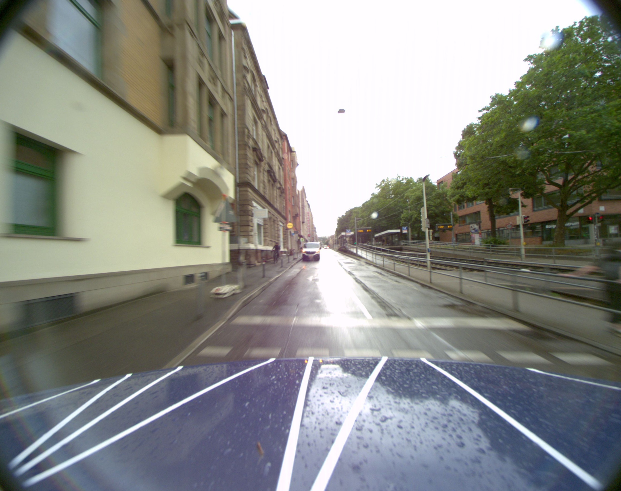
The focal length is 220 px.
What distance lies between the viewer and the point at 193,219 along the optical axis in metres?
8.79

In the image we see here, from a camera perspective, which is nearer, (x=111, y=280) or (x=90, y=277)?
(x=90, y=277)

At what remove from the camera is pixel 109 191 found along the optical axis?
4.98 metres

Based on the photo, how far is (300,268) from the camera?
16157mm

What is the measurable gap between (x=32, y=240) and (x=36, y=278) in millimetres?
731

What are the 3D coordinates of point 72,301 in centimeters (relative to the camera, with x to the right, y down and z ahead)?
(-450, 100, 411)

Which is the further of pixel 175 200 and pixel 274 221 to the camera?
pixel 274 221

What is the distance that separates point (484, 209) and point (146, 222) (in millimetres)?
50732

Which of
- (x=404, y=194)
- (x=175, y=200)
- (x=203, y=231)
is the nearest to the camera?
(x=175, y=200)

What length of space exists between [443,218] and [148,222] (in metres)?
43.7

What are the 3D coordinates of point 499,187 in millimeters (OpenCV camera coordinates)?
(17709, -5722, 20607)

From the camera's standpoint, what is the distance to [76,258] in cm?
428

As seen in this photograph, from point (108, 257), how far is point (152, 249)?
1.31 meters

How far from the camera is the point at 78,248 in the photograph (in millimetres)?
4247

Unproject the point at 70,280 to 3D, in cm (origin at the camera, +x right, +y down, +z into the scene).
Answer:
(-462, 63, 418)

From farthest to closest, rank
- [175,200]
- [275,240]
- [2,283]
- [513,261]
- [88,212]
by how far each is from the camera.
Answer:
1. [275,240]
2. [513,261]
3. [175,200]
4. [88,212]
5. [2,283]

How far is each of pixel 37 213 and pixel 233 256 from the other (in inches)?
402

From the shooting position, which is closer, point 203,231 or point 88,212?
point 88,212

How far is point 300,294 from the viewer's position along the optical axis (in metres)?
7.65

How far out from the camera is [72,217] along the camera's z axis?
428 cm

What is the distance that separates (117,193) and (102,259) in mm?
1612

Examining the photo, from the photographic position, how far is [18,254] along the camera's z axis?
3.47 meters

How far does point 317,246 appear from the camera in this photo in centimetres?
2483
